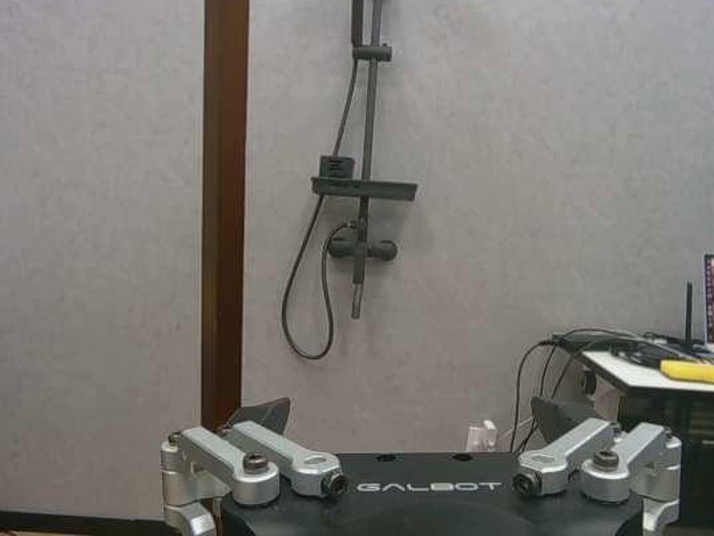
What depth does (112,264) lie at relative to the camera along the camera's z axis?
1547mm

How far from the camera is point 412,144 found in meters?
1.466

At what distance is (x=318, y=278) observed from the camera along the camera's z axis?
1512mm

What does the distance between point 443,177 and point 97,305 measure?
1063mm

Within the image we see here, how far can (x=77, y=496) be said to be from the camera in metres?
1.613

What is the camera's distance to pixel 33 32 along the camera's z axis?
1510 mm

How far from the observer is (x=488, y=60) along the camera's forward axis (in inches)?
56.49

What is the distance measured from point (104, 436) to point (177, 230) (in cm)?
66.5

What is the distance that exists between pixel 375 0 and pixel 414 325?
2.891ft

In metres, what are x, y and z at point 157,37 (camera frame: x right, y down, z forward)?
(-0.545, -0.631, 1.488)

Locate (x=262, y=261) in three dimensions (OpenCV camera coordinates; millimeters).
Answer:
(-267, -18, 1518)

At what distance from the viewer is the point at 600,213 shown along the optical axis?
4.746 feet

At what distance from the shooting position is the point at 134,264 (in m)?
1.543

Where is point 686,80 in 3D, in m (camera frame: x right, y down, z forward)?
(0.906, -0.516, 1.402)

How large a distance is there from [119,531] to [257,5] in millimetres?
1586

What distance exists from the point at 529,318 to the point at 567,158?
46.0 centimetres

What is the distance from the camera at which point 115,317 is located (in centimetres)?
155.9

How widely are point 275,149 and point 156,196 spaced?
366mm
